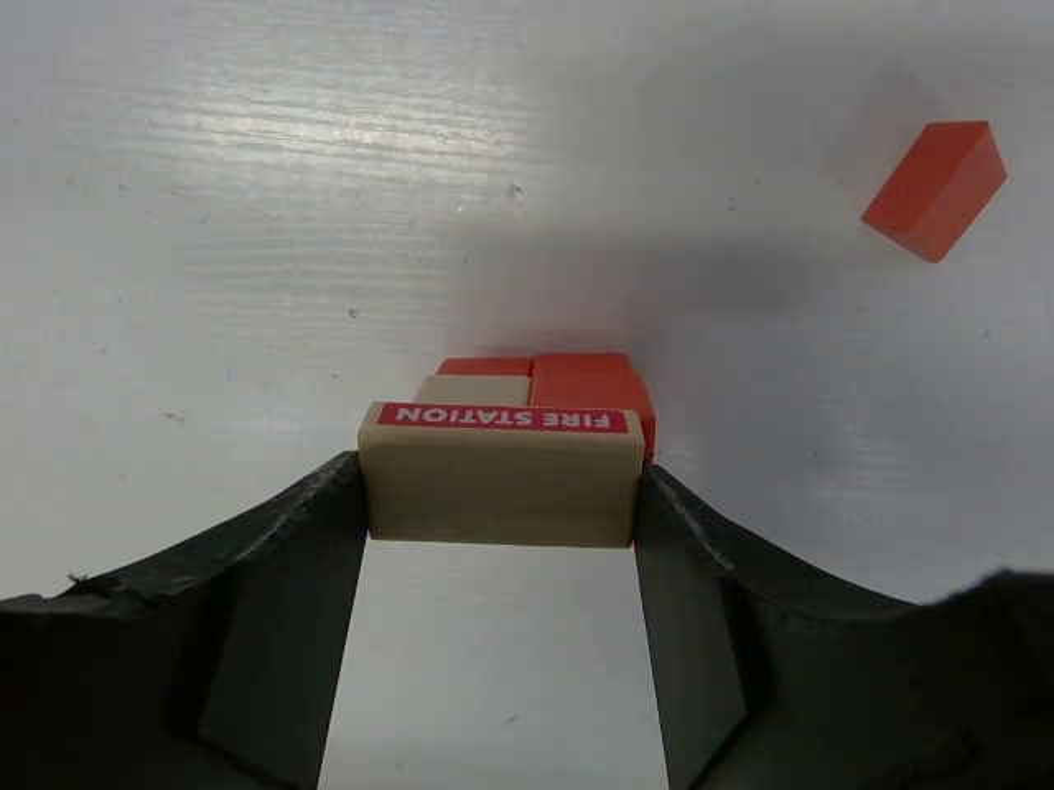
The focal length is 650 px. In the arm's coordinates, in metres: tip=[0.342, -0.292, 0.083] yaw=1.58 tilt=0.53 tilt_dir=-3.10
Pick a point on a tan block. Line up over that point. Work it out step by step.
Tan block: pixel (517, 476)
Spot straight below the gripper: (500, 473)
Offset right in the image ≈ 0.004 m
Offset up in the image ≈ 0.005 m
Image right, in the arm's axes = (cos(yaw), sin(yaw)) = (cos(1.58), sin(1.58)) = (-0.009, 1.000)
Image up, in the arm's axes = (-sin(yaw), cos(yaw)) = (-1.000, -0.009)
Move = offset right · image right + offset up · image up = 0.004 · (-0.009, 1.000) + 0.005 · (-1.000, -0.009) = (-0.005, 0.004) m
Goal = tip + move = (0.342, -0.292) + (-0.005, 0.004) = (0.337, -0.288) m
Length of the move = √((-0.005)² + 0.004²) = 0.006 m
Lined up before moving (within 0.02 m)? 0.006 < 0.02, so yes
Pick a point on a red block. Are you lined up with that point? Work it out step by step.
Red block: pixel (949, 173)
Spot straight below the gripper: (500, 473)
Offset right in the image ≈ 0.108 m
Offset up in the image ≈ 0.066 m
Image right, in the arm's axes = (cos(yaw), sin(yaw)) = (cos(1.58), sin(1.58)) = (-0.009, 1.000)
Image up, in the arm's axes = (-sin(yaw), cos(yaw)) = (-1.000, -0.009)
Move = offset right · image right + offset up · image up = 0.108 · (-0.009, 1.000) + 0.066 · (-1.000, -0.009) = (-0.067, 0.107) m
Goal = tip + move = (0.342, -0.292) + (-0.067, 0.107) = (0.275, -0.185) m
Length of the move = √((-0.067)² + 0.107²) = 0.126 m
Lined up (within 0.02 m)? 0.126 ≥ 0.02, so no
